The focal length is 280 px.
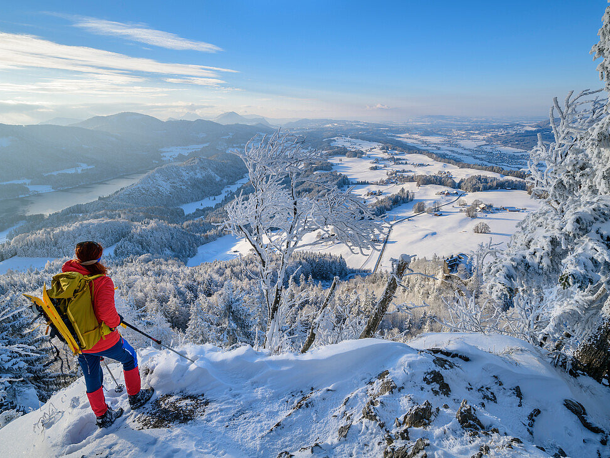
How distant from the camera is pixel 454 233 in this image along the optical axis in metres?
69.0

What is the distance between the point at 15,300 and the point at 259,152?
35988mm

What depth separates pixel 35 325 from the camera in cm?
1624

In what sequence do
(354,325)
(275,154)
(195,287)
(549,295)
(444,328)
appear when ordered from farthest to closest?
1. (195,287)
2. (444,328)
3. (354,325)
4. (549,295)
5. (275,154)

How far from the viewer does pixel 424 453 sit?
2708mm

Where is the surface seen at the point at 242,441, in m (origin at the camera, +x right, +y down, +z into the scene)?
(-0.72, 2.44, 3.19)

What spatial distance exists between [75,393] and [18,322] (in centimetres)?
1635

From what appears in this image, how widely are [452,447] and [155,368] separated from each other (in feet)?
14.0

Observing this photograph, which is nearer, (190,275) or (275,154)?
(275,154)

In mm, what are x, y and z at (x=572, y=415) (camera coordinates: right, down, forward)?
(3374, 2339, 3563)

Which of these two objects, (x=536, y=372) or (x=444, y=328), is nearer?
(x=536, y=372)

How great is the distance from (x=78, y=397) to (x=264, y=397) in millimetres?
3040

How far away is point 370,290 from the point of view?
38455mm

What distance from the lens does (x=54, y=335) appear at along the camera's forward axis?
3455 mm

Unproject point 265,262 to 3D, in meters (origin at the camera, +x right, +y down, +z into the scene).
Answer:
(-1.16, 0.95, 8.07)

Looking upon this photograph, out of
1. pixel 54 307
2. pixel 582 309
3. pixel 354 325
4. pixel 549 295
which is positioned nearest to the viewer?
pixel 54 307

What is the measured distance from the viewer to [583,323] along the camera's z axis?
15.6ft

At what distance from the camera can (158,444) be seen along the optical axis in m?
3.16

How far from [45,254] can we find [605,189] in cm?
10456

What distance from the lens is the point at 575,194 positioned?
479cm

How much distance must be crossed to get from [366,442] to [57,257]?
9776 cm

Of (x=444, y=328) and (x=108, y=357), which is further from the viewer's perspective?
(x=444, y=328)

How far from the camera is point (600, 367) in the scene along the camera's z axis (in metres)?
4.08
